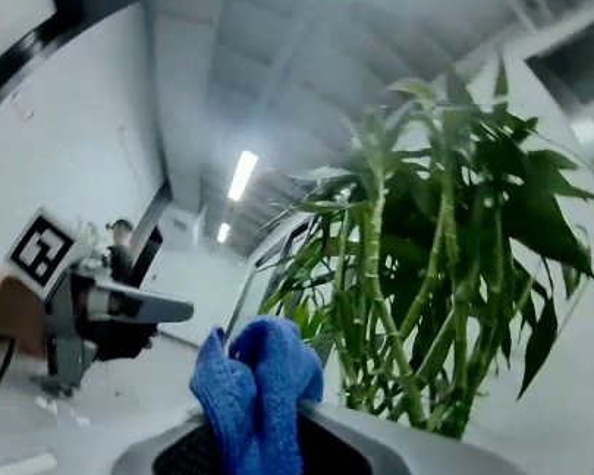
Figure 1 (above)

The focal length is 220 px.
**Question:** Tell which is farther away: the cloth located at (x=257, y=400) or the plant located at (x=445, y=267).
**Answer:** plant

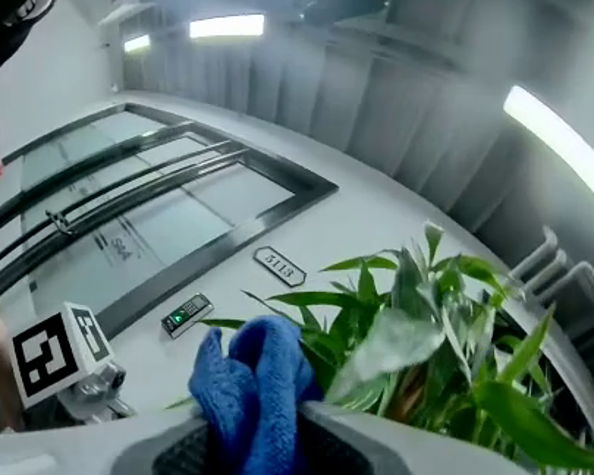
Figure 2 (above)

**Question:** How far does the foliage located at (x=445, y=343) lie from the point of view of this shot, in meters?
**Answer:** 0.195

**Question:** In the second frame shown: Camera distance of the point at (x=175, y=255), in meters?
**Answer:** 0.974

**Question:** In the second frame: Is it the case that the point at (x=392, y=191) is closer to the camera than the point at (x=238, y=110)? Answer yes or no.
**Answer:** Yes.

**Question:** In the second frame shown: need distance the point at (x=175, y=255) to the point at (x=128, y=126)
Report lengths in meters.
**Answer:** 2.493

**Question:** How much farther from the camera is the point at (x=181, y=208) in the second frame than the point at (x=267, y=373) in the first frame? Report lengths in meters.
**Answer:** 1.164

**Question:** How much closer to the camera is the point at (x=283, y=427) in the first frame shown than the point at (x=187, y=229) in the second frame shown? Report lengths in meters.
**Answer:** 1.058

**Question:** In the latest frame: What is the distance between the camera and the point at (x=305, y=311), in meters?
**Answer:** 0.423

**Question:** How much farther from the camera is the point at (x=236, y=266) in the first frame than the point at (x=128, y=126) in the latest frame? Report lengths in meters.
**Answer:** 3.595

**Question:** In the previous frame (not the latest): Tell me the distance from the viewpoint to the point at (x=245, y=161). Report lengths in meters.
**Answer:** 2.969

